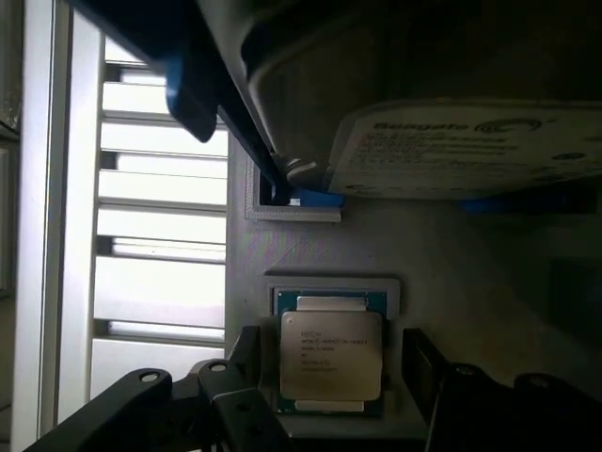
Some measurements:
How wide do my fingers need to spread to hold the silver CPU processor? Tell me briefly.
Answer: The physical width of the silver CPU processor comes out to 1.6 inches.
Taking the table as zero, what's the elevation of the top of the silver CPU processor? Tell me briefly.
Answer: The top of the silver CPU processor is 0.7 inches above the table.
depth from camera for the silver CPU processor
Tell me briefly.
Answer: From the lens, the silver CPU processor is about 6.0 inches away.
